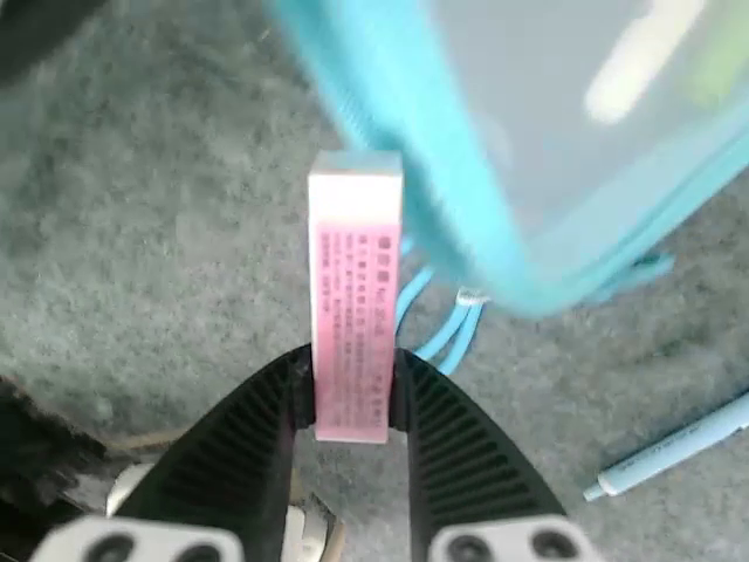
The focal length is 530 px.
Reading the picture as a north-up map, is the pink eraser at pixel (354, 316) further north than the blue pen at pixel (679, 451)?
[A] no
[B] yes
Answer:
B
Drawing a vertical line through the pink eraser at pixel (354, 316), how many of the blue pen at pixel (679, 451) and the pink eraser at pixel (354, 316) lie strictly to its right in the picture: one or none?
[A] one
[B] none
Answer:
A
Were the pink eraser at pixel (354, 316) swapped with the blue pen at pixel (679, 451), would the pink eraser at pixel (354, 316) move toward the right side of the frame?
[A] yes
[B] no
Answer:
A
